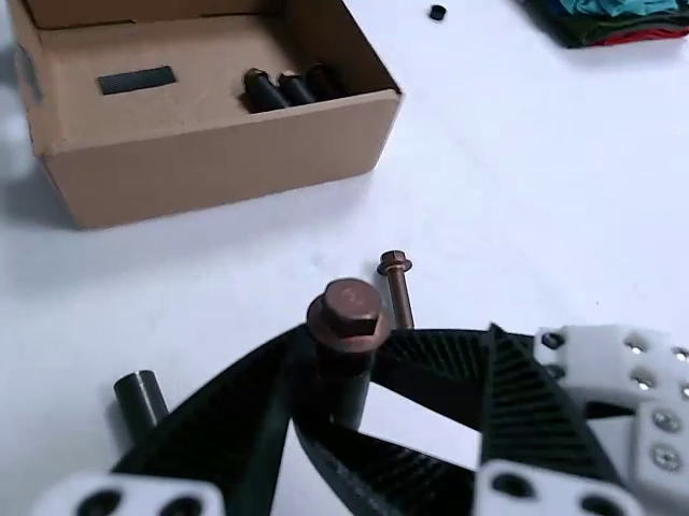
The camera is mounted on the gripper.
(1) Depth check: which is nearer the camera, the loose bolt at (397, 288) or pixel (490, 402)?
Solution: Pixel (490, 402).
(2) does pixel (561, 362) sit closer to the lens than pixel (264, 175) does
Solution: Yes.
(3) I'm trying to tell which is farther from the camera, pixel (221, 375) or pixel (599, 304).
Solution: Pixel (599, 304).
(4) I need to know: is pixel (457, 134) nearer the camera than pixel (33, 500) is?
Solution: No.
